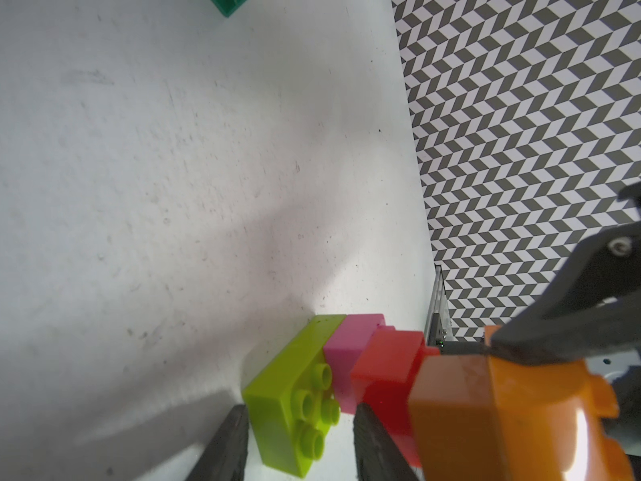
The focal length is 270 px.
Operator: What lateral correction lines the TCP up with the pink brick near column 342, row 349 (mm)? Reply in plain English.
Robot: Just about 23 mm right.
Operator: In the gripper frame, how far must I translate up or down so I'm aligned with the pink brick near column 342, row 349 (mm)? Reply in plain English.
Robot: Estimate: 5 mm up.
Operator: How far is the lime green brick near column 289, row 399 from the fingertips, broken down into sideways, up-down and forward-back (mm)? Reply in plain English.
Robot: 0 mm right, 4 mm up and 1 mm forward.
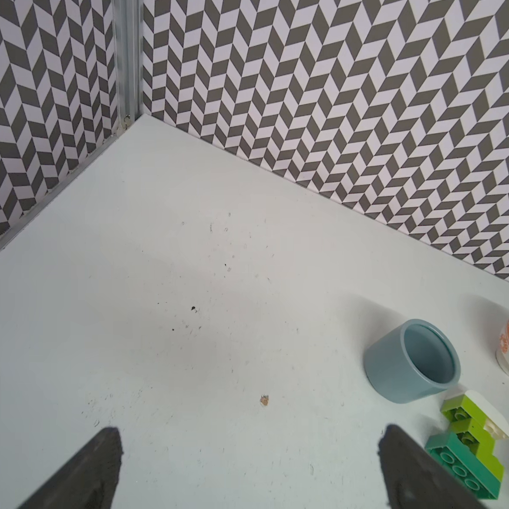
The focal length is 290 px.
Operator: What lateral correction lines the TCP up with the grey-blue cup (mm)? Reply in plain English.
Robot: Just about 182 mm right.
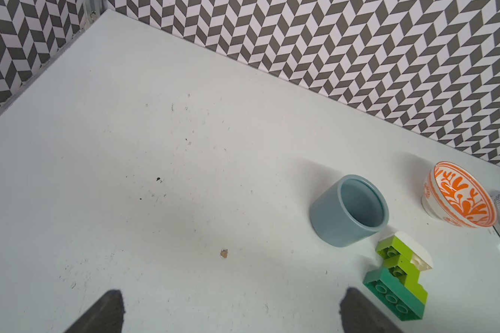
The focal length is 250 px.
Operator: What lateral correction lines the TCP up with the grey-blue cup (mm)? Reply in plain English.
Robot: Just about 152 mm right.
